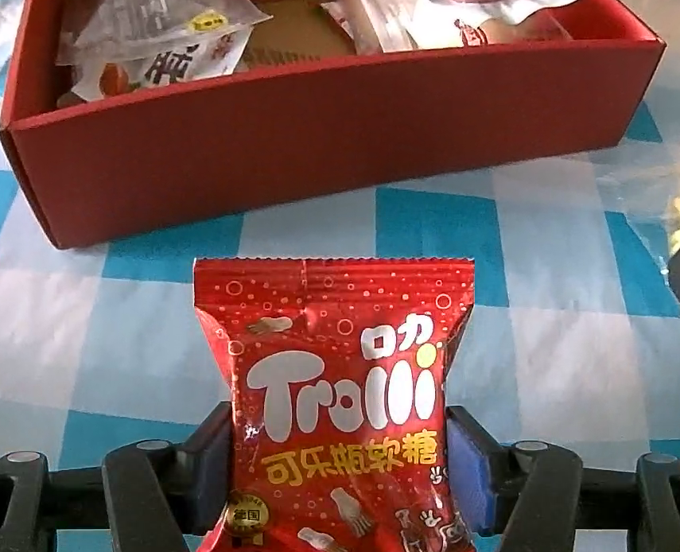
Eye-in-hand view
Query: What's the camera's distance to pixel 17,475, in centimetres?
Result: About 8.3 centimetres
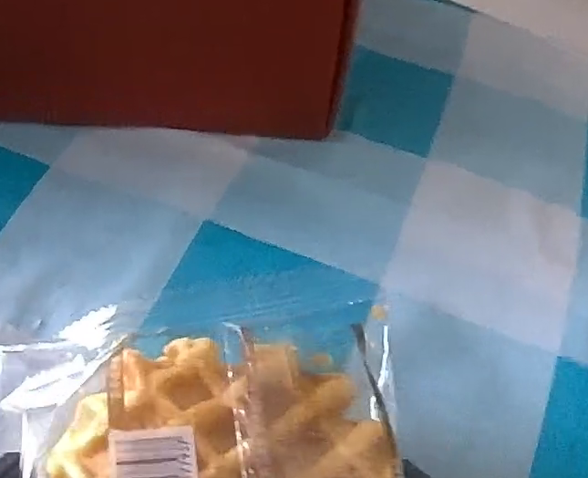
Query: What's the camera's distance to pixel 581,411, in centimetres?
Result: About 17.7 centimetres
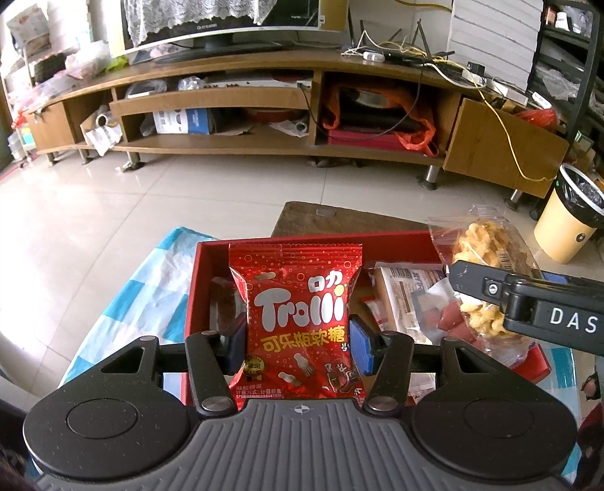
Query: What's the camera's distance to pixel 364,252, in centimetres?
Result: About 27.8 centimetres
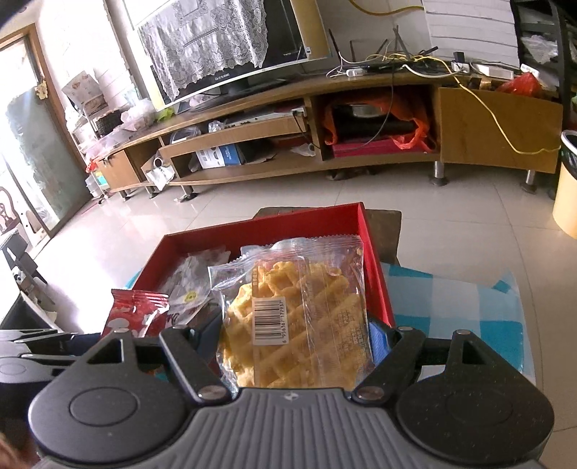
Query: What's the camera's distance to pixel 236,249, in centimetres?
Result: About 37.3 centimetres
